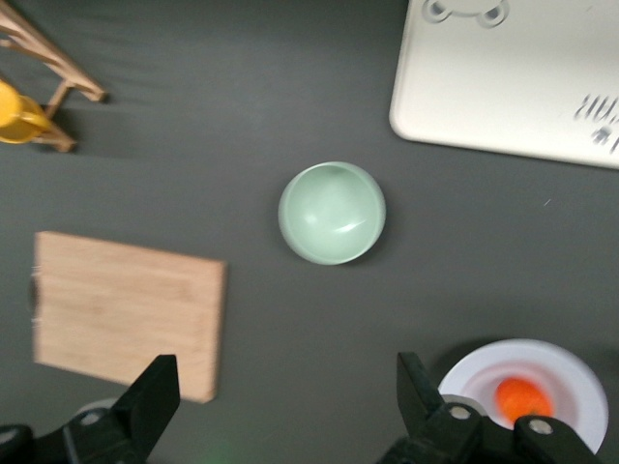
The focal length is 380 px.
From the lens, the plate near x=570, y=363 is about 19.5 in away.
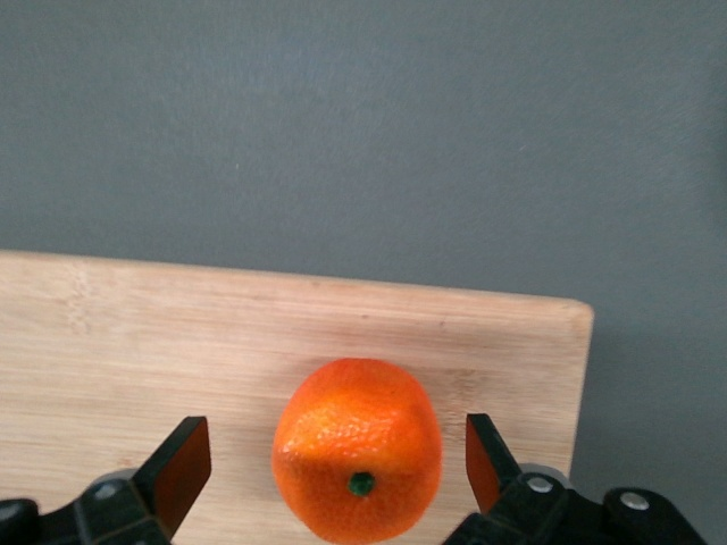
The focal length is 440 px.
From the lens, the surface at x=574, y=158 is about 8.2 in away.
